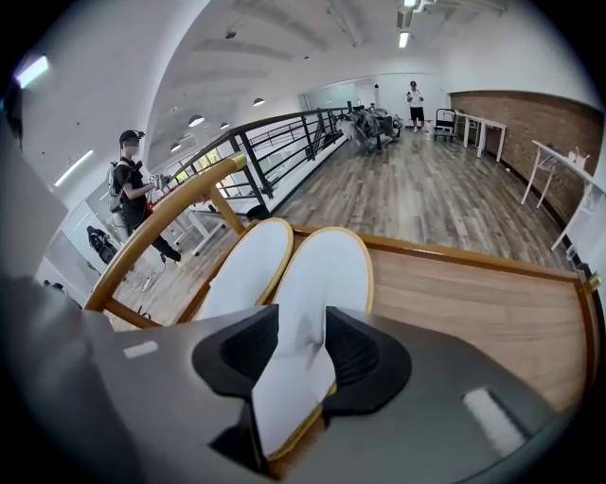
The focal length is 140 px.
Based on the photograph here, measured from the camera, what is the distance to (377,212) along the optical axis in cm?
120.3

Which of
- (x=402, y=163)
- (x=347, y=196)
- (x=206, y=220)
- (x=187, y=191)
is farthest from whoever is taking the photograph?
(x=206, y=220)

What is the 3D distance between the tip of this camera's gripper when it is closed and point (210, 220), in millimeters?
2637

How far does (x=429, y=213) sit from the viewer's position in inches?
39.52

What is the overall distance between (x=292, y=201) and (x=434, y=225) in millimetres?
1517

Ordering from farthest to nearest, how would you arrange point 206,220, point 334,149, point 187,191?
point 334,149 > point 206,220 > point 187,191

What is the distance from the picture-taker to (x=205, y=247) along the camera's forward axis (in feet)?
5.325

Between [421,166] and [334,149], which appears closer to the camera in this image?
[421,166]

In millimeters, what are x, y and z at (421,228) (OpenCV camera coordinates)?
(923, -66, 927)

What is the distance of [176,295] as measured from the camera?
45.82 inches

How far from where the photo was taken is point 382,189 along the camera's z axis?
144.1 centimetres

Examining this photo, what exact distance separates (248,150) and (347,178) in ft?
4.288

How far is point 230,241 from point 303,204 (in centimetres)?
94.7

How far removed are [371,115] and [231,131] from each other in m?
3.090

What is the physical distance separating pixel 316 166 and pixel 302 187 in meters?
0.698

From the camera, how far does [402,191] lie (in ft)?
4.327

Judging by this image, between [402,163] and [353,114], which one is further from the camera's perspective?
[353,114]

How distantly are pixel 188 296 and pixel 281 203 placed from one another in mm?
1459

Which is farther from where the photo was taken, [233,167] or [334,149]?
[334,149]

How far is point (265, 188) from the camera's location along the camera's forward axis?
5.497ft

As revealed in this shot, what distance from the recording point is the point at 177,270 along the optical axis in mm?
1466

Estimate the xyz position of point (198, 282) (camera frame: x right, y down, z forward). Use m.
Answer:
(-1.052, 0.457, 1.210)

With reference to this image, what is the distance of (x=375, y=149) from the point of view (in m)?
2.254

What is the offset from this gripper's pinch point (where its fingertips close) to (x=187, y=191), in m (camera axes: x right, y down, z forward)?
(-0.165, -0.121, 0.067)

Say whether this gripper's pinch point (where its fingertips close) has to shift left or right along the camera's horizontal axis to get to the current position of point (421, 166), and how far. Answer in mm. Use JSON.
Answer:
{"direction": "right", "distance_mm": 1725}

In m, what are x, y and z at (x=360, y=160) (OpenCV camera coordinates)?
(1.009, -1.362, 2.266)
